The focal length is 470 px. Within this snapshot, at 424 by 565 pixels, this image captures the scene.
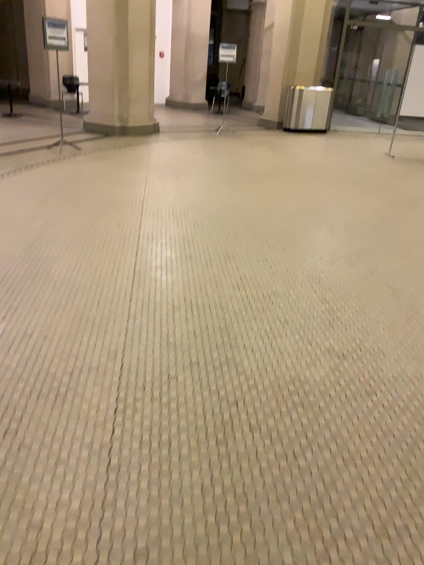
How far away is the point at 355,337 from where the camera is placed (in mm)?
2848

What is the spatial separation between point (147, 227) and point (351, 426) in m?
2.85

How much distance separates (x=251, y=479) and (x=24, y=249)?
8.99ft

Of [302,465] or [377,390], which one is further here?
[377,390]

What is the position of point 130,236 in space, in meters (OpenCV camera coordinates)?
(-0.72, -0.36, 4.19)

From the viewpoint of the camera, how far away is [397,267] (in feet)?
13.0

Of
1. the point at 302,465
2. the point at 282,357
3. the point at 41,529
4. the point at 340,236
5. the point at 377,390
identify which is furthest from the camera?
the point at 340,236

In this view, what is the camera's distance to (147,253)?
384 cm

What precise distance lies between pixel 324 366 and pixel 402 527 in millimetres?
969

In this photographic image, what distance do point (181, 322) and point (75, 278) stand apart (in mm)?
957

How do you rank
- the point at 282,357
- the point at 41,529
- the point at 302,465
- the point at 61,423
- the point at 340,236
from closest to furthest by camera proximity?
1. the point at 41,529
2. the point at 302,465
3. the point at 61,423
4. the point at 282,357
5. the point at 340,236

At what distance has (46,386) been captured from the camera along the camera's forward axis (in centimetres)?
224

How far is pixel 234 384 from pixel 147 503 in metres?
0.79

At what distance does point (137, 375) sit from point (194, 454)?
590 millimetres

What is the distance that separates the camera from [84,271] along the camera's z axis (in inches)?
136

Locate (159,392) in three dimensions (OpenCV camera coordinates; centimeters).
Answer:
(-25, 56, 224)

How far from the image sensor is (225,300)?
317cm

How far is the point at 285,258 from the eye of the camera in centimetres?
396

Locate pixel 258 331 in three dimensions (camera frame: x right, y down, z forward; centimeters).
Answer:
(29, 33, 284)

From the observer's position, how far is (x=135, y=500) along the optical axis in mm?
1688

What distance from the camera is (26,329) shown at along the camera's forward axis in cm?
269

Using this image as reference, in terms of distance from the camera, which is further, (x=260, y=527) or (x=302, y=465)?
(x=302, y=465)

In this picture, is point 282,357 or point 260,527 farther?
point 282,357
